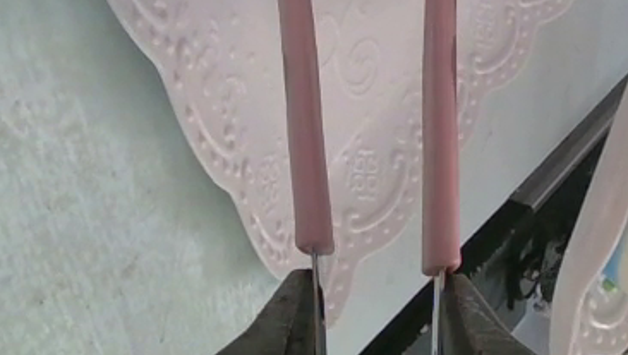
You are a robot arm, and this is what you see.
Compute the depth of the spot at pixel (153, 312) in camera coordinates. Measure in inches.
Around 10.2 inches
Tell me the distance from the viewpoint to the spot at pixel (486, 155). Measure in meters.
Around 0.437 meters
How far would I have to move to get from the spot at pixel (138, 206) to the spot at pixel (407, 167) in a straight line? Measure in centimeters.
Around 14.2 centimeters
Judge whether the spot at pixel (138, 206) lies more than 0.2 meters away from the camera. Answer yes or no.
Yes
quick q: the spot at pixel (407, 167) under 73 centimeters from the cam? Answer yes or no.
Yes
